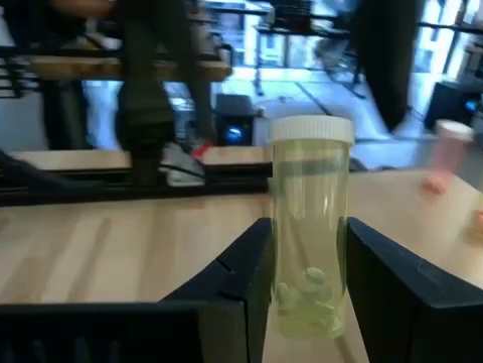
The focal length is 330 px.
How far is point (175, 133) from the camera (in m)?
0.483
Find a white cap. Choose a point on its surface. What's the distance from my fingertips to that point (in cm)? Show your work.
Where the fingertips would meet: at (315, 233), depth: about 10.9 cm
White cap: at (312, 129), depth: about 9.7 cm
Forward = object depth - fingertip depth = 9.7 - 10.9 = -1.2 cm
Right of the fingertips: about -0.2 cm
Down from the fingertips: about -3.3 cm
Distance = sqrt(forward^2 + right^2 + down^2) = sqrt((-1.2)^2 + (-0.2)^2 + (-3.3)^2) = 3.5 cm
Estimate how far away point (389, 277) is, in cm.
7.0
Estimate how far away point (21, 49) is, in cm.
129.6
